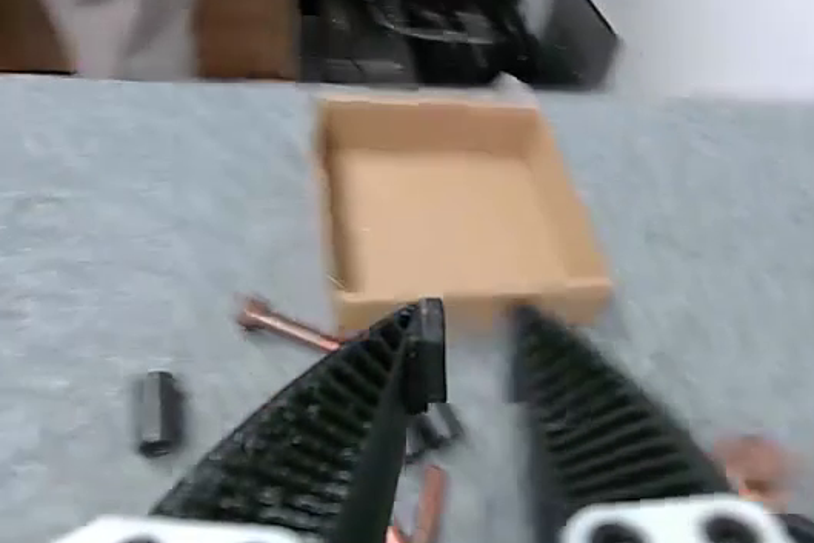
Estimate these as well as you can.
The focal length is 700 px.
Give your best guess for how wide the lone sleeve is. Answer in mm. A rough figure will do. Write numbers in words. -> Twenty-three millimetres.
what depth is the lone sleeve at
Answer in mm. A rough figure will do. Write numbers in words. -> Three hundred twenty-nine millimetres.
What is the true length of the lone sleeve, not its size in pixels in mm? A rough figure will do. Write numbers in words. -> Forty-one millimetres.
